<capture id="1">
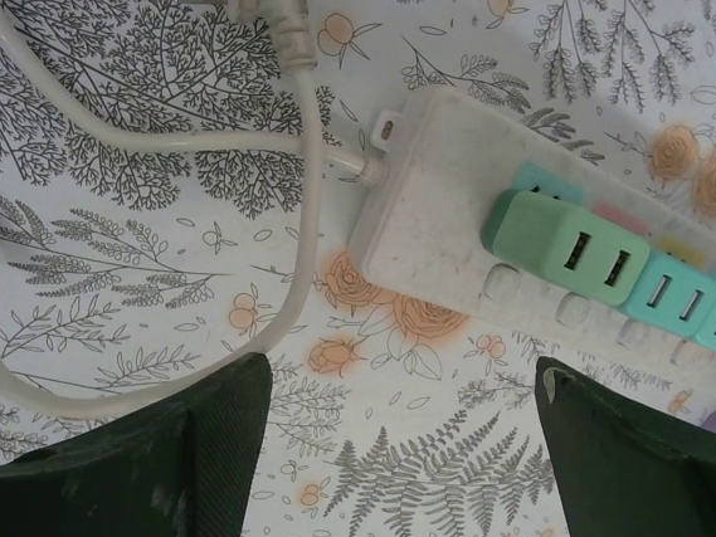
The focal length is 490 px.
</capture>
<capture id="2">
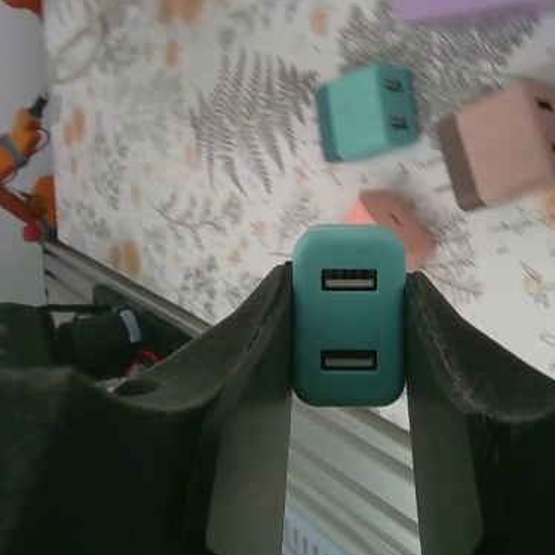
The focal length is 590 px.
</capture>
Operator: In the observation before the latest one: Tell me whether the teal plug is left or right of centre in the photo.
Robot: Right.
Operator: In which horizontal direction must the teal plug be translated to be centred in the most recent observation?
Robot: Left.
